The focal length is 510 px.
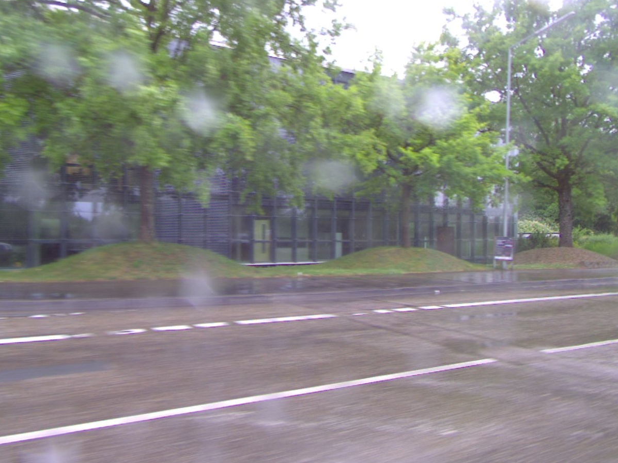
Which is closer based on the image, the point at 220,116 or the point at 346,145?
the point at 220,116

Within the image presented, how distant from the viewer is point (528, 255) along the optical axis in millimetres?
26353

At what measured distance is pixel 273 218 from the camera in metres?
26.6

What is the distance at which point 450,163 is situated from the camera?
1784 cm

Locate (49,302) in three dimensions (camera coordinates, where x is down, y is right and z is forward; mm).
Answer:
(1286, -4831, 8958)

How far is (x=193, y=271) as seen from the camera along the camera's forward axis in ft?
45.3

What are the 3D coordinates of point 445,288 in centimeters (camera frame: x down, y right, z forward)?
(147, 357, 1416)

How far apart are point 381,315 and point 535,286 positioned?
7.46 metres

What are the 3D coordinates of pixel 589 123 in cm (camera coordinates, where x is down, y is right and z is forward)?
(-468, 1248, 2477)

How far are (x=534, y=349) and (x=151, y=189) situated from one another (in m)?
11.4

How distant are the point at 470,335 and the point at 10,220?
18.3 m

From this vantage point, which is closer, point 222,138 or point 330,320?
point 330,320

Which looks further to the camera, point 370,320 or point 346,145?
point 346,145

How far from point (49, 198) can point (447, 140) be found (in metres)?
15.6

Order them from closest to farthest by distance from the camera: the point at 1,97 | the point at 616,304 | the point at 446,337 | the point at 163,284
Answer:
the point at 446,337 → the point at 1,97 → the point at 616,304 → the point at 163,284

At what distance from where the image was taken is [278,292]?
1114 cm

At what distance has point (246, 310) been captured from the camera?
337 inches

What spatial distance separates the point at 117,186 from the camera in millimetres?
21653

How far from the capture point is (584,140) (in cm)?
2644

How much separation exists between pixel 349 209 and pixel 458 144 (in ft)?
39.8

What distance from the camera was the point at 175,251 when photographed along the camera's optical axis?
14.5 metres

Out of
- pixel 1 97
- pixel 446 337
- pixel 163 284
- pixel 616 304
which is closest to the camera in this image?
pixel 446 337

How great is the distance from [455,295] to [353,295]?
7.46 feet
